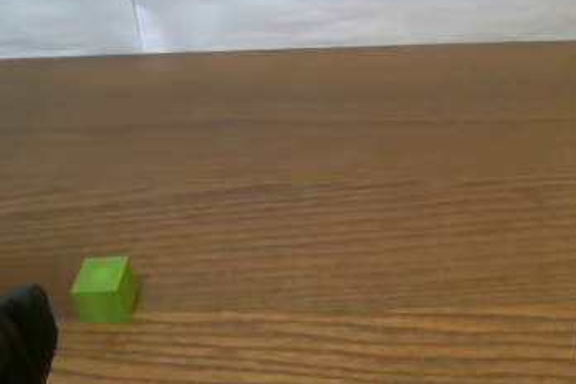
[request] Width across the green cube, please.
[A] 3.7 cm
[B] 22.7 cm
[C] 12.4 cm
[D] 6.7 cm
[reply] A
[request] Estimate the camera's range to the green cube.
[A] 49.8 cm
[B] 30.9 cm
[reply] B
